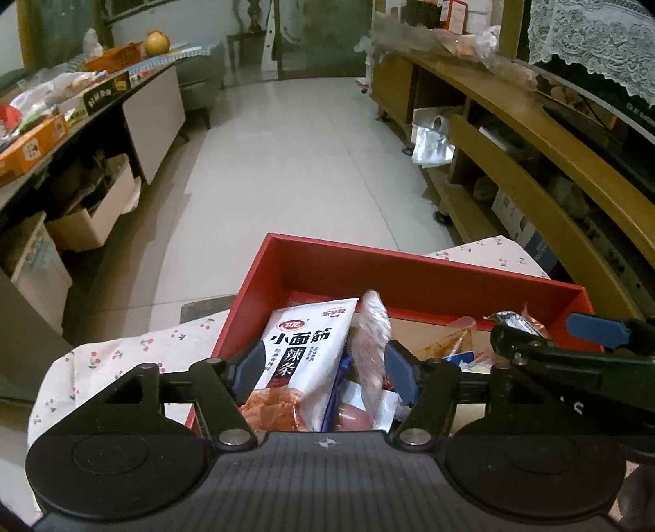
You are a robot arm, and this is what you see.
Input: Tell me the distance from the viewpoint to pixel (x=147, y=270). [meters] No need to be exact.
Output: 0.68 meters.
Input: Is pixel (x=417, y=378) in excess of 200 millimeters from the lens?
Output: No.
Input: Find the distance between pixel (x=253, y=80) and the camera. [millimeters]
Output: 1996 millimeters.
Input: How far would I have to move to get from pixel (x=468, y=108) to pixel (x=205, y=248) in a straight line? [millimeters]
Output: 708 millimeters.
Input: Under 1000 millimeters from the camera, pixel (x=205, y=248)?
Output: Yes.
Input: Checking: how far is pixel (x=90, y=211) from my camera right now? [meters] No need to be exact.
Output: 0.52 meters.
